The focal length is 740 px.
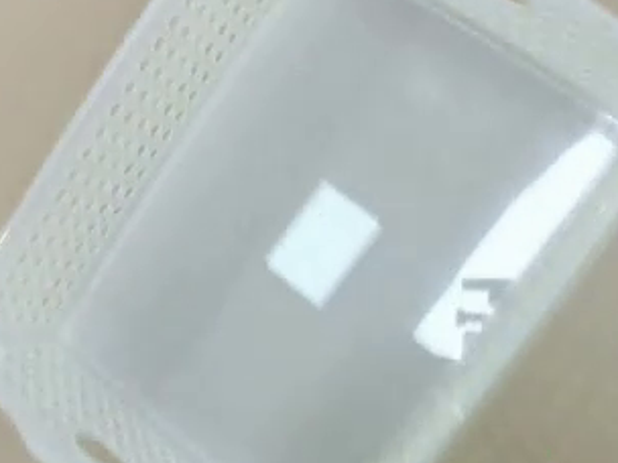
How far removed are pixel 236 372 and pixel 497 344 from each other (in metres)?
0.14

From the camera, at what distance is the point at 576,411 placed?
319 millimetres

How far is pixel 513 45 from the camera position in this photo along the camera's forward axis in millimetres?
335

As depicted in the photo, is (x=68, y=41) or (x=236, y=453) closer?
(x=236, y=453)

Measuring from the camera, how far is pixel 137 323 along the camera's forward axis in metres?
0.38

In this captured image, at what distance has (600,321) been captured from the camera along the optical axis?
32.0 cm

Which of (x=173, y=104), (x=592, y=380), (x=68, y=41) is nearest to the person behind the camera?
(x=592, y=380)

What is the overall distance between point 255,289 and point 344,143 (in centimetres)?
8.4

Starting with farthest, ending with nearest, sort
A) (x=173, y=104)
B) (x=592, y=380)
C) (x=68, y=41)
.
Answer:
(x=68, y=41), (x=173, y=104), (x=592, y=380)

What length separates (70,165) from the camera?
0.32 metres

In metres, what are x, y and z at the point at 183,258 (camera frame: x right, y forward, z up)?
(-0.064, 0.376, -0.014)

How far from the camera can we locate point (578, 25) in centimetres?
27.5

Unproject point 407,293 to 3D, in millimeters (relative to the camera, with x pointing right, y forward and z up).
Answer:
(46, 344, -29)

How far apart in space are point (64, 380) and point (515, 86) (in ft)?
0.88

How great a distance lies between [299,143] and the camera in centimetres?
36.3

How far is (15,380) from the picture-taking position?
1.069 ft

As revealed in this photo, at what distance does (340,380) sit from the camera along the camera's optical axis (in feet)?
1.14

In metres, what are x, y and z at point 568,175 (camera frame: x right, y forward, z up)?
(0.120, 0.329, 0.027)

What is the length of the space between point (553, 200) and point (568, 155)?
2.2 centimetres

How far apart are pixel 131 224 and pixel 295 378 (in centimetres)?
12.0

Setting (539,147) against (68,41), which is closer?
(539,147)

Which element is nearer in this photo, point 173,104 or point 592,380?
point 592,380

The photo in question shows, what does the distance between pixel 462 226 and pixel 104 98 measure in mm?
173
